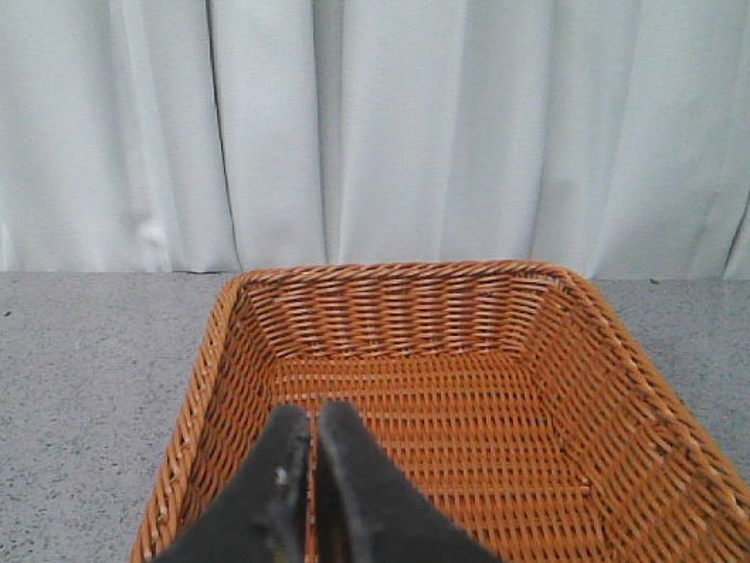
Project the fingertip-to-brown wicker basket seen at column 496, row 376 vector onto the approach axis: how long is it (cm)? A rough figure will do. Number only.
31

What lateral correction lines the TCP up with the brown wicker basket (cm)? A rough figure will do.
13 to the right

